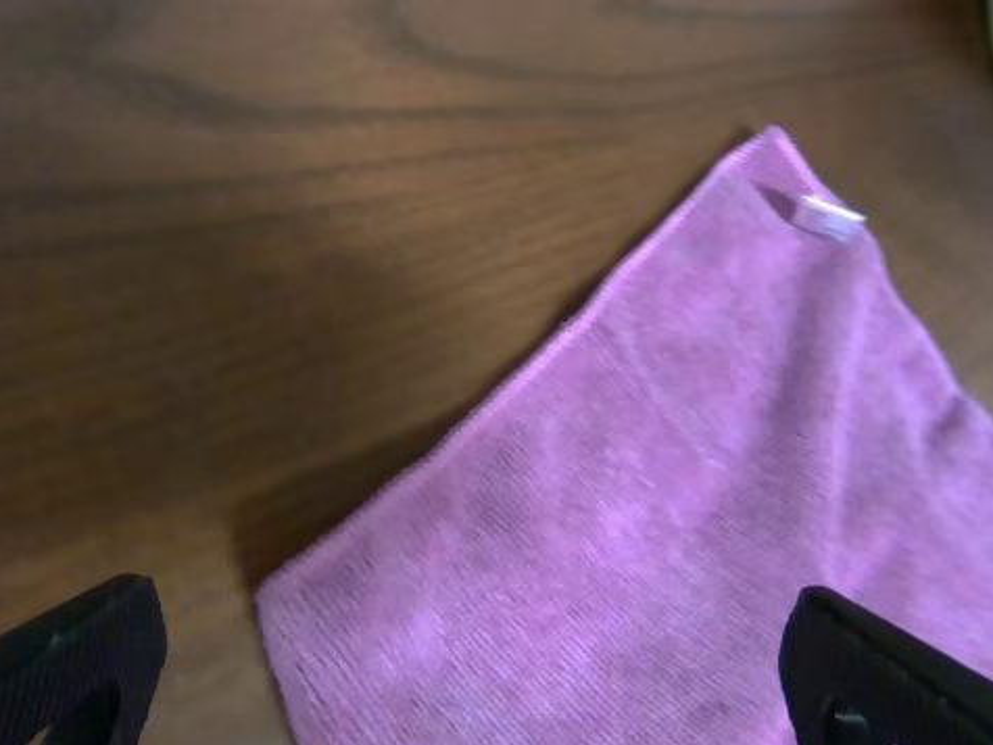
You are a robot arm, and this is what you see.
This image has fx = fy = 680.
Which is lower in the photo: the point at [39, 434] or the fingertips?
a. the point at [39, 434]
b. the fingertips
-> b.
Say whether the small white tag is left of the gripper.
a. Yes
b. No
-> b.
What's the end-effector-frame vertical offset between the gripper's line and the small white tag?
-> up 0.014 m
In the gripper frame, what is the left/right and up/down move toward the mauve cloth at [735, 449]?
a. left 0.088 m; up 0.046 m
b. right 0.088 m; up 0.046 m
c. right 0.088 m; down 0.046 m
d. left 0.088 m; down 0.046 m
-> c.
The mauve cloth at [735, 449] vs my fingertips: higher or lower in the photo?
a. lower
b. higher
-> b.
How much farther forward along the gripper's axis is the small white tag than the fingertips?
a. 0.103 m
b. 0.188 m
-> b.
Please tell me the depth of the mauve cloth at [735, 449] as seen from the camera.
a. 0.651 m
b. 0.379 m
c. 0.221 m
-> c.
